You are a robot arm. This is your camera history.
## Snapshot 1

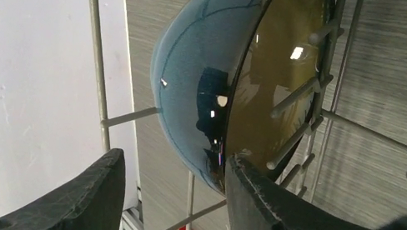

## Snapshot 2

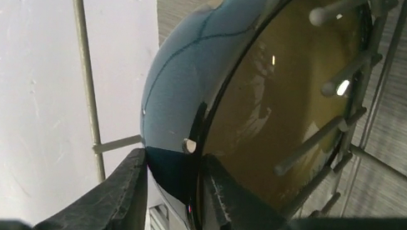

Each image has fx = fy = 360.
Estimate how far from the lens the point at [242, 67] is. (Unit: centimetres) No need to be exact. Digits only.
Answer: 13
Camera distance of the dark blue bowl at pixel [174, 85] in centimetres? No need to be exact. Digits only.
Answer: 13
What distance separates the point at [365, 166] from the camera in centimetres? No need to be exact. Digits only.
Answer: 25
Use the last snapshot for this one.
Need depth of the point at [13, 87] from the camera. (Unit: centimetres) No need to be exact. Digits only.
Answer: 50
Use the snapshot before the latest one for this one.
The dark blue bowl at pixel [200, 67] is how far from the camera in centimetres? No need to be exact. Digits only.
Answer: 14
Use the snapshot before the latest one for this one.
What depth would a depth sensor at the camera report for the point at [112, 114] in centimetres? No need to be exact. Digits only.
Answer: 63
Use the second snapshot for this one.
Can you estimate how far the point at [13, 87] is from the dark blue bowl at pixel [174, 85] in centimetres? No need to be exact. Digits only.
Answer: 46
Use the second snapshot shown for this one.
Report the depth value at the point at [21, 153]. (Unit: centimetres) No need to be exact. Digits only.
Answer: 55
